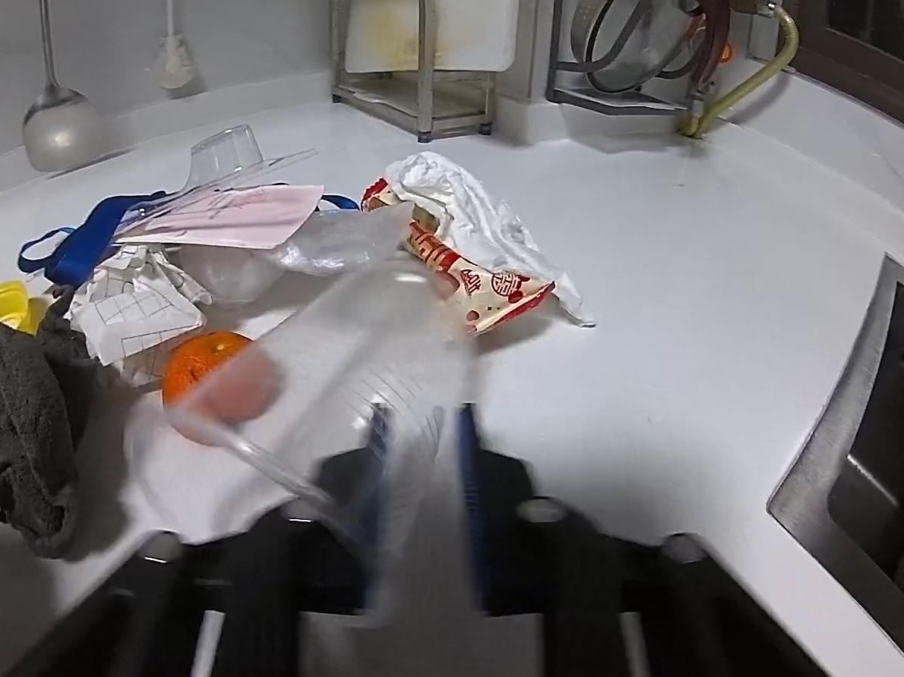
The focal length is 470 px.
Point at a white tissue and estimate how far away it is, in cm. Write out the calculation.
Position in the image: (478, 225)
Edge pixels: (400, 161), (593, 320)
Apparent size = √((593 - 400)² + (320 - 161)²) = 250 px
Actual size ≈ 11.3 cm
Depth = focal length × actual size / apparent size = 470 × 11.3 / 250 = 21.2 cm
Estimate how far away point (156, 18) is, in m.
0.380
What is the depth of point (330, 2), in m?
0.460
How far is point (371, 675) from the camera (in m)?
0.090
